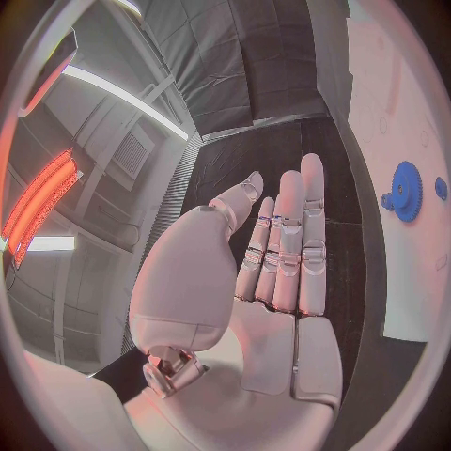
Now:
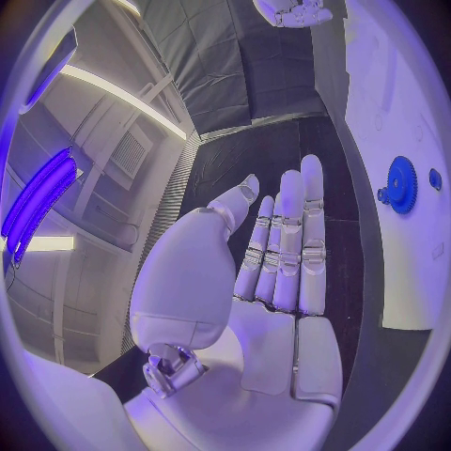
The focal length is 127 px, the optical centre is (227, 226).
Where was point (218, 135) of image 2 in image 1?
[220, 136]
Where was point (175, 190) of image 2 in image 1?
[176, 191]
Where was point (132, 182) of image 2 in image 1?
[133, 183]
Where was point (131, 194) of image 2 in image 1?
[132, 195]
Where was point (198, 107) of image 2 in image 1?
[200, 108]
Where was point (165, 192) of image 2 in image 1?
[167, 193]
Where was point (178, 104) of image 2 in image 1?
[179, 105]
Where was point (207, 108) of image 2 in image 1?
[208, 109]
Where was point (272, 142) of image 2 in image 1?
[274, 143]
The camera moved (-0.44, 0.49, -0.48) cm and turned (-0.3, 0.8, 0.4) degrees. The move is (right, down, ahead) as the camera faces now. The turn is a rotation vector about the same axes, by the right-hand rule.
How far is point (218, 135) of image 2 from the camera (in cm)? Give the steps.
Same point in image 1: (220, 136)
Lens distortion: too large to triangulate
Depth by eye ~ 132.2 cm
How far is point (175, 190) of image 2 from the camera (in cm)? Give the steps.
Same point in image 1: (176, 191)
Lens distortion: too large to triangulate
Depth by eye ~ 129.4 cm
